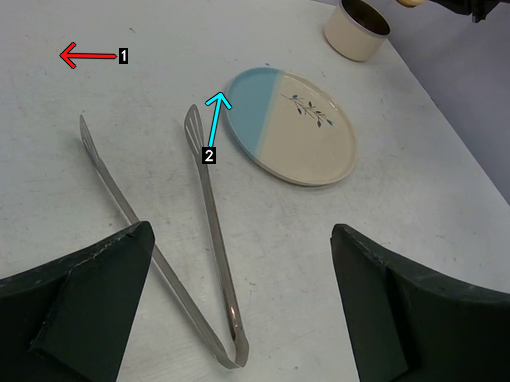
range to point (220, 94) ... 45 cm.
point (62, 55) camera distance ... 38 cm.
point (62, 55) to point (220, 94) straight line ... 19 cm.
